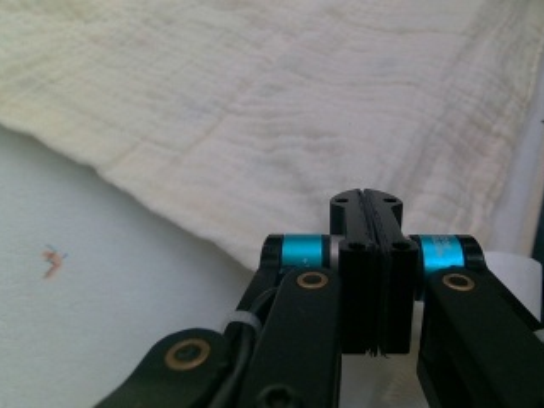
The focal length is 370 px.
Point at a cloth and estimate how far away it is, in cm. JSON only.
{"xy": [264, 102], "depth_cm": 18.2}
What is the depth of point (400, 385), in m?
0.114
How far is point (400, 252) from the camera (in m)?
0.078
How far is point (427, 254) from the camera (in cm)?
8.3
